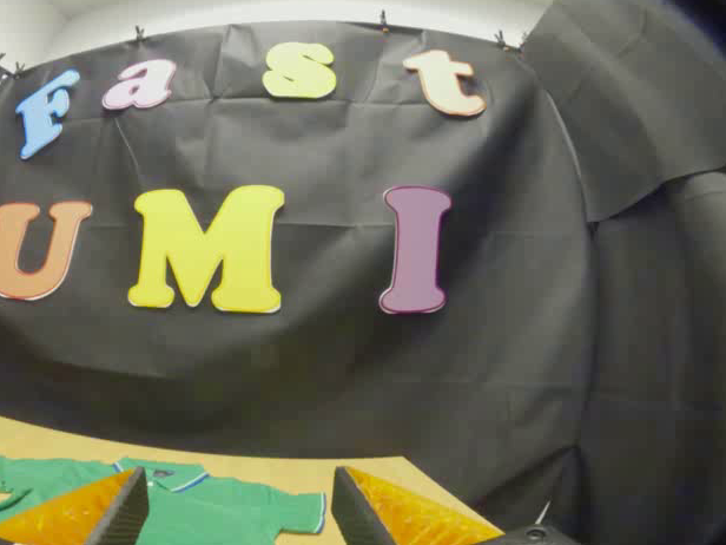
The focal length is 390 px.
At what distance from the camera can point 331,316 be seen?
0.775m

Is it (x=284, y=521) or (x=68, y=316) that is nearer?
(x=284, y=521)

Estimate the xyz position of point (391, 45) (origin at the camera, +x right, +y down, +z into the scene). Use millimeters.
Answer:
(163, -819, 1012)

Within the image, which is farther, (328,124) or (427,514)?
(328,124)

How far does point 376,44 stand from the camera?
39.50 inches

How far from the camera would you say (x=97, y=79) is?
33.46 inches

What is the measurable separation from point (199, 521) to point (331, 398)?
1.378 ft

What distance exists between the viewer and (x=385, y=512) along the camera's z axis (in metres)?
0.105

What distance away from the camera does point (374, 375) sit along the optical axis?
0.786m

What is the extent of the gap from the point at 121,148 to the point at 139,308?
0.505 metres

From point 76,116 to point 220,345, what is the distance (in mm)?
914

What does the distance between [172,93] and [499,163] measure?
0.905m

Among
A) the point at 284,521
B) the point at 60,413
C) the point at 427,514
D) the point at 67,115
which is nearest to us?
the point at 427,514

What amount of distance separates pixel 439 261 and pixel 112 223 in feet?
2.509

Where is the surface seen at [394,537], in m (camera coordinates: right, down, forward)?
(0.017, 0.087, 0.087)

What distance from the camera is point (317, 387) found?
2.507 feet

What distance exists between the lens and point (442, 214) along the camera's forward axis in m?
0.844

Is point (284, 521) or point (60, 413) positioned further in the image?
point (60, 413)

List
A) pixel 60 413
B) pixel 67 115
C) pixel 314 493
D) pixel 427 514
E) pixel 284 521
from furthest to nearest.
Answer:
pixel 67 115, pixel 60 413, pixel 314 493, pixel 284 521, pixel 427 514

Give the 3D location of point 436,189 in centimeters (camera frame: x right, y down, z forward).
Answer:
(18.2, -21.9, 86.4)

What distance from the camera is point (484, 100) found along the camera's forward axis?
972 mm

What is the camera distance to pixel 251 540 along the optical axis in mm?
367

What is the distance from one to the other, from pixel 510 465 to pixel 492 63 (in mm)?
1286
